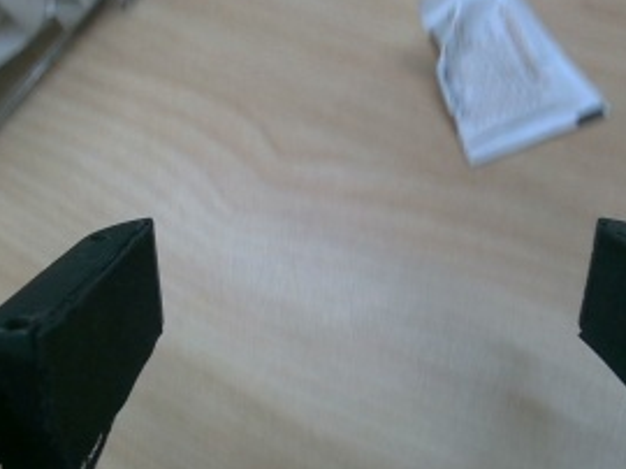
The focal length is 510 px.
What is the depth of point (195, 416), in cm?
14.4
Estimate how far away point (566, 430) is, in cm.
12.9
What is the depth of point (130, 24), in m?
0.224
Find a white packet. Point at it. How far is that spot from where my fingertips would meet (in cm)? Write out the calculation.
Where the fingertips would meet: at (368, 237), depth ≈ 11.2 cm
White packet: at (508, 68), depth ≈ 17.4 cm
Ahead = object depth - fingertip depth = 17.4 - 11.2 = 6.2 cm
Right of the fingertips ≈ 5.4 cm
Down from the fingertips ≈ -5.5 cm
Distance = √(ahead² + right² + down²) = √(6.2² + 5.4² + (-5.5)²) = 9.9 cm
